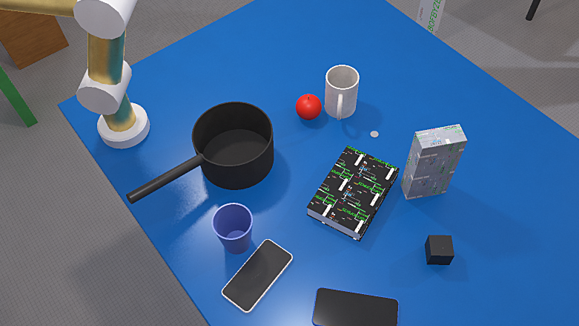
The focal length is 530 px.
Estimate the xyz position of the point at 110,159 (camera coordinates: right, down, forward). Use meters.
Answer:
(-0.405, -0.008, 1.181)

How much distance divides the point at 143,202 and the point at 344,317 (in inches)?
19.02

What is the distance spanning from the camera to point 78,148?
198.2 cm

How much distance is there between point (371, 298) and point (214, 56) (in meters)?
0.73

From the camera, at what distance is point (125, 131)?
1181 mm

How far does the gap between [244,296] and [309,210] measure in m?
0.22

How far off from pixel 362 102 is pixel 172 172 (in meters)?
0.49

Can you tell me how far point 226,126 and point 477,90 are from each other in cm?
60.1

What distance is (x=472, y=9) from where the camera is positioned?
2.35 m

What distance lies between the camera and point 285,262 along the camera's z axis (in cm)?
102.1

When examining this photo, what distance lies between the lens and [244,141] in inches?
47.02

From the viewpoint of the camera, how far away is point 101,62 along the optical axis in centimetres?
99.5

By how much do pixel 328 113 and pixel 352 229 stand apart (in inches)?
12.60

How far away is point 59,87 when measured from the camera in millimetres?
2160

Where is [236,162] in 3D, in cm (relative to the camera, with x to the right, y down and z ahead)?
(-11.8, -0.2, 116.2)

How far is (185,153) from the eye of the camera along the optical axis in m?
1.19

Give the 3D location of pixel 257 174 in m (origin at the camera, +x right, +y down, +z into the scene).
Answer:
(-0.067, 0.025, 1.107)

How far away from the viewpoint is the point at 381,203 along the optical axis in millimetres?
1088
